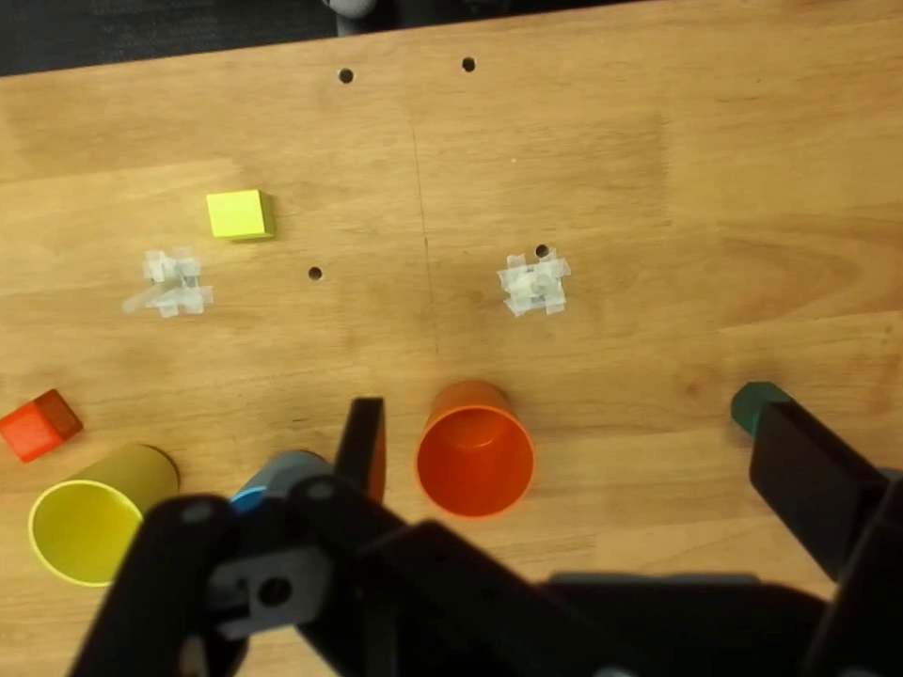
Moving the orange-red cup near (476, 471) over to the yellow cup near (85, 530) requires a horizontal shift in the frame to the left.
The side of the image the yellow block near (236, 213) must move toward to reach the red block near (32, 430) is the left.
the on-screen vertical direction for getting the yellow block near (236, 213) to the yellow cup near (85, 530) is down
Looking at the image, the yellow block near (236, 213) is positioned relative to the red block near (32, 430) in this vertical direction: up.
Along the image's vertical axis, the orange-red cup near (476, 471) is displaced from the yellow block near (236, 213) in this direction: down.
